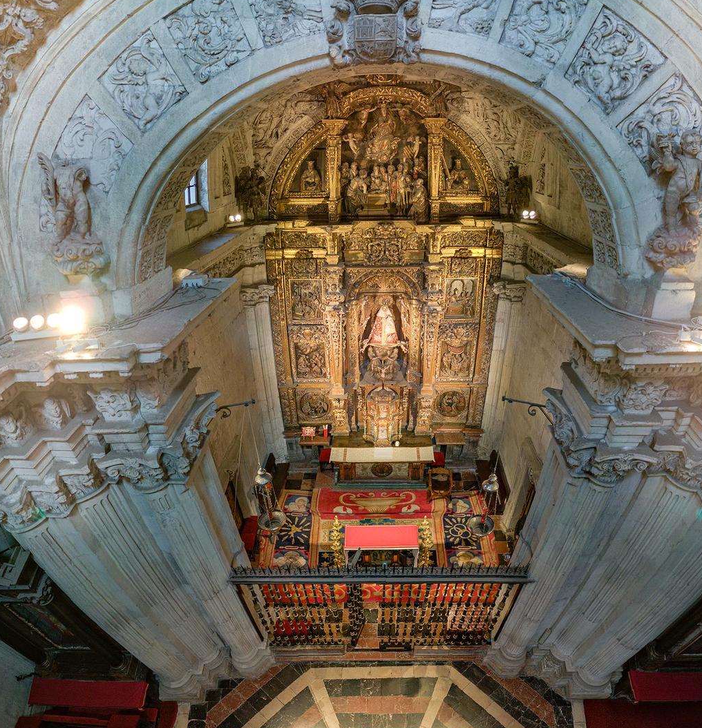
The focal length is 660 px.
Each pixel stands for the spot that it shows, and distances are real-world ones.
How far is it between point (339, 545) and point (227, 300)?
476cm

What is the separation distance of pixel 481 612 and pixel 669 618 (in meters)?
2.67

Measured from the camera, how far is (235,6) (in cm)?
602

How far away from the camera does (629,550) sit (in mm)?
6884

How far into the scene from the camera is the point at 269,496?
12.9m

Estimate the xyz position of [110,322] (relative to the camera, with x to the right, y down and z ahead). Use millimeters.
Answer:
(-2319, -383, 6509)

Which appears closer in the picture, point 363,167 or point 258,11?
point 258,11

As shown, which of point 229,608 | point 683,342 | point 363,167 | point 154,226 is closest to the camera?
point 683,342

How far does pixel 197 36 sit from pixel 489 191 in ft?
25.7

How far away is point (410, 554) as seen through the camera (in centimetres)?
1081

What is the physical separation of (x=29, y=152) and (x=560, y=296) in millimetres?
5339

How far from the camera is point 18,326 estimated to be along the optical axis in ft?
20.1

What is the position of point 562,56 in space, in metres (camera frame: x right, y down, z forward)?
(1.90, -2.72, 5.98)

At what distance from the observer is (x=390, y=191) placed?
42.5ft

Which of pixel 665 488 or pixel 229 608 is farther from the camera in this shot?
pixel 229 608

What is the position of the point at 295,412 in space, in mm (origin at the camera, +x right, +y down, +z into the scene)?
(-1192, 1089, 14345)

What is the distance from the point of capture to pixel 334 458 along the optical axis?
13.2m

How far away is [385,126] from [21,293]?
8.09m

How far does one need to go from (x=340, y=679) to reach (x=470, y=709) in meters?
1.93

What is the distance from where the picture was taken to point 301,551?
37.8 feet

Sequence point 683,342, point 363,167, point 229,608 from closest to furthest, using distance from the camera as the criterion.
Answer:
point 683,342 → point 229,608 → point 363,167

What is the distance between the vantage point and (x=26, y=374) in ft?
18.5

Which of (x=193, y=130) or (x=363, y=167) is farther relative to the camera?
(x=363, y=167)
